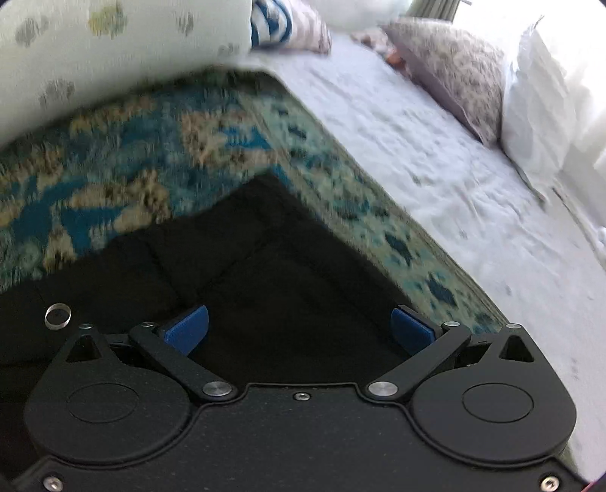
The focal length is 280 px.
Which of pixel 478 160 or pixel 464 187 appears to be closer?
pixel 464 187

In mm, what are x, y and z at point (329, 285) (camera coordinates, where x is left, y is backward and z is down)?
(-18, -180, 32)

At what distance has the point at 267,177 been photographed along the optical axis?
0.23 meters

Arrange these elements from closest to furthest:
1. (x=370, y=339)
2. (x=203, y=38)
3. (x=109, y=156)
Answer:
(x=370, y=339) < (x=109, y=156) < (x=203, y=38)

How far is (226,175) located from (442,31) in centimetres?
69.5

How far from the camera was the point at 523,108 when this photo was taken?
0.41 metres

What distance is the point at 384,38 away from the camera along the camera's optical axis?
802mm

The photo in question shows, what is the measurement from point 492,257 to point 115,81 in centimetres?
46.2

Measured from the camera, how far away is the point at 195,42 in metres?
0.27

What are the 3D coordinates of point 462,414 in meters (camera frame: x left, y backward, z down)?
(-0.035, -0.045, 0.039)

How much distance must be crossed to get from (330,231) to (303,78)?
329 millimetres

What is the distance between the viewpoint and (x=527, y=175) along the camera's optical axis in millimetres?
452

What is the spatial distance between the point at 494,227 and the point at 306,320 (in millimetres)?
285

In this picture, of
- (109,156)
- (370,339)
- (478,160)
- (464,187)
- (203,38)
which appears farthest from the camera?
(478,160)

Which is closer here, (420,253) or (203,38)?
(420,253)

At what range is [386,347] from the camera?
15.9cm

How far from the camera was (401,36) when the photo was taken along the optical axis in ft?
1.82

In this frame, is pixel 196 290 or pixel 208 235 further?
pixel 208 235

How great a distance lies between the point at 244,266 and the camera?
17.5cm

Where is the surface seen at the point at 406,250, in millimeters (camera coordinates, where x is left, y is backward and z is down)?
(-87, -222, 11)

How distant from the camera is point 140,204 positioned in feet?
0.59

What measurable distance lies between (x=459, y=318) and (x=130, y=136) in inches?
12.97

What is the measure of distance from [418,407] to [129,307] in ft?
0.48
